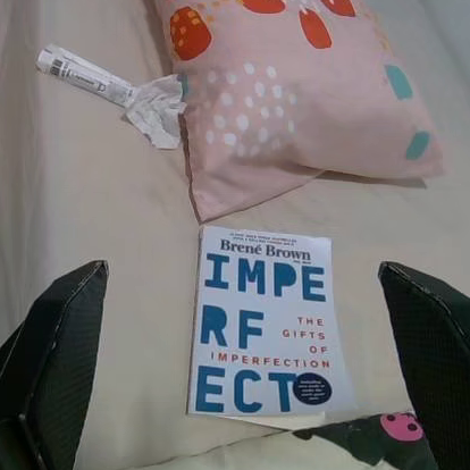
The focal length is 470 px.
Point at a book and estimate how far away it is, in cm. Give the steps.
Pixel: (263, 322)
Edge pixels: (195, 322), (338, 333)
Size in the image = √((338 − 195)² + (333 − 322)²) = 143 px
Actual size ≈ 14.7 cm
Distance from the camera = focal length × actual size ÷ size in the image = 470 × 14.7 ÷ 143 = 48.3 cm
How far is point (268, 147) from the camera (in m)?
0.56
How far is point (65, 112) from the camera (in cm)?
53.8
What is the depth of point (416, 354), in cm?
9.7
